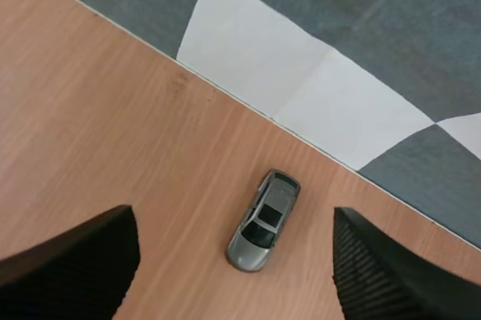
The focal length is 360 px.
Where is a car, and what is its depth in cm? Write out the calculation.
Pixel: (253, 241)
Endpoints: (239, 269), (286, 175)
Size in pixels = √((286 - 239)² + (269 - 175)²) = 105 px
Actual size ≈ 6.5 cm
Distance from the camera = focal length × actual size / size in pixels = 360 × 6.5 / 105 = 22.3 cm
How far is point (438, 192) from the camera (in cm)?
25.6
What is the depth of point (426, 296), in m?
0.063
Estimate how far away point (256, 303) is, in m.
0.226
